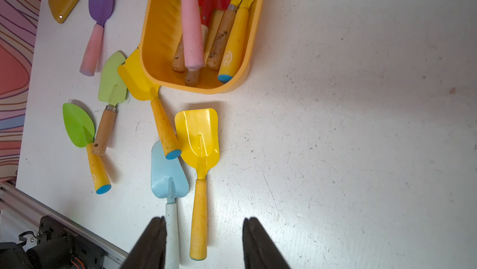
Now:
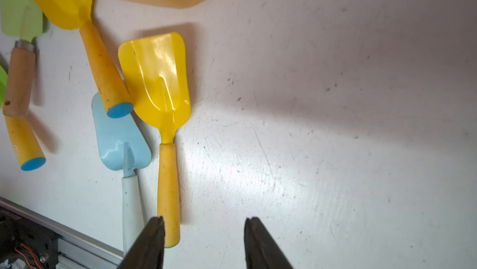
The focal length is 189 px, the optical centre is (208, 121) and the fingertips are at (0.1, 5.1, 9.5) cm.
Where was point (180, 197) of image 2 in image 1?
[208, 222]
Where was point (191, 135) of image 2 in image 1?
[218, 175]
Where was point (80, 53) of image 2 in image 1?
[146, 115]
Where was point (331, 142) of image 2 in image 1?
[317, 185]
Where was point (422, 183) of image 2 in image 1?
[384, 218]
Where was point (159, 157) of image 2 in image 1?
[195, 189]
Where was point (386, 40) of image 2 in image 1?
[345, 119]
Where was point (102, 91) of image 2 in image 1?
[164, 141]
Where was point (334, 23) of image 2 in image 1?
[311, 107]
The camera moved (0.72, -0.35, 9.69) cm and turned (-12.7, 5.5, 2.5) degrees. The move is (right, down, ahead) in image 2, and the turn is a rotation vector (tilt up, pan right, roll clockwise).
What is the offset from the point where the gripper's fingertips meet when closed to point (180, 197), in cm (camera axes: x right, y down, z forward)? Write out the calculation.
Match in image 1: (208, 222)
Lens distortion: small, but non-square pixels can throw off triangulation
Depth by eye ~ 22.4 cm
Right of the camera ~ -3.3 cm
Down from the camera ~ 8.4 cm
From the fingertips = (right, down, depth) - fingertips = (-3.3, 8.4, 22.4) - (0.1, 5.1, 9.5) = (-3.4, 3.3, 12.9) cm
Between the fingers? no
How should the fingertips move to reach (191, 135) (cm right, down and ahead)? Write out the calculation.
Match in image 1: (218, 175)
Lens distortion: small
Corrected for the turn = (218, 175) rotated by (12.7, -5.5, -2.5) degrees = (201, 132)
Shift in x = 201 - 191 = 10 px
Pixels from centre = 201 - 208 = -7 px
Depth = (focal length * move right - pixels from centre * move ahead) / shift = (189 * 0.72 - (-7) * 9.69) / 10 = (136.08 - (-67.83)) / 10 = 203.91 / 10 = 20.4 cm
Right of the camera = (x - centre x) * depth / focal length = (191 - 208) * 20.4 / 189 = -1.8 cm
Down from the camera = (y - centre y) * depth / focal length = (135 - 121) * 20.4 / 189 = 1.5 cm
From the fingertips = (right, down, depth) - fingertips = (-1.8, 1.5, 20.4) - (0.1, 5.1, 9.5) = (-1.9, -3.6, 10.9) cm
Between the fingers? no
